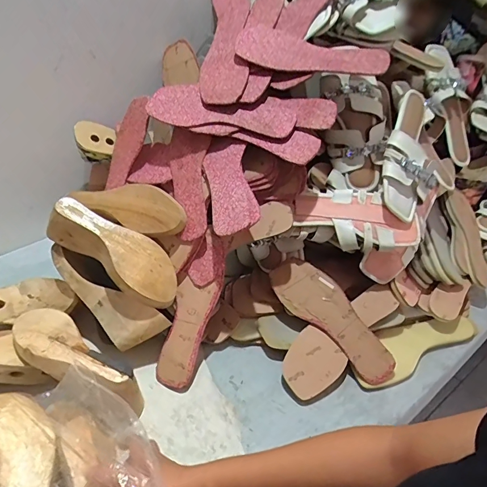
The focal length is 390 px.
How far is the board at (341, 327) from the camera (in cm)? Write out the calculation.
Endpoints: (276, 268), (393, 375)
Physical size ≈ 25.8 cm
Size in the image = √((393 − 276)² + (375 − 268)²) = 159 px
Depth = focal length × physical size ÷ size in the image = 390 × 25.8 ÷ 159 = 63.3 cm
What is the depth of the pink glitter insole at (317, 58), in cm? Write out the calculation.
Endpoints: (236, 40), (385, 71)
Physical size ≈ 23.8 cm
Size in the image = √((385 − 236)² + (71 − 40)²) = 152 px
Depth = focal length × physical size ÷ size in the image = 390 × 23.8 ÷ 152 = 61.1 cm
